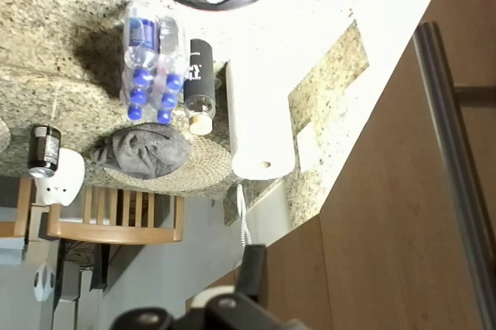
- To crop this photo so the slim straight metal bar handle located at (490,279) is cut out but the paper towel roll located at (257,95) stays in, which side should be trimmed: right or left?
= right
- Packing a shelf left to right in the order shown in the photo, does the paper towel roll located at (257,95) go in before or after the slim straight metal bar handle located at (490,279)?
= before
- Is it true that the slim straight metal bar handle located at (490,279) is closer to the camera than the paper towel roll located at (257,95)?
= yes
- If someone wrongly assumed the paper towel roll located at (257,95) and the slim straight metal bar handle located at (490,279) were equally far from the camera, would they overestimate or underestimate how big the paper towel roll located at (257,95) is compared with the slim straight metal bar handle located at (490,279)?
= underestimate
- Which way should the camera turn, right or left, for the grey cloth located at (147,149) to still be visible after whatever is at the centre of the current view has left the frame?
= left
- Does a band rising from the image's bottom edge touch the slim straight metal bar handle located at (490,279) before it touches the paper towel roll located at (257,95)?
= yes
